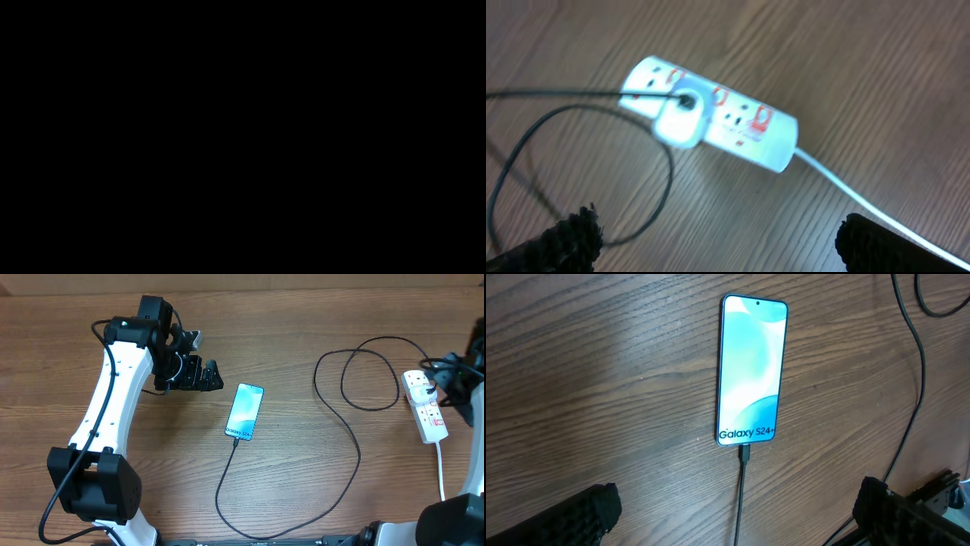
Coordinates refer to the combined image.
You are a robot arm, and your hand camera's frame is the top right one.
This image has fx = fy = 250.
L/R of the socket at column 739, row 132 w.r.t. gripper: right
the socket at column 739, row 132 offset from the jaw tips along pointing direction (inches): 7
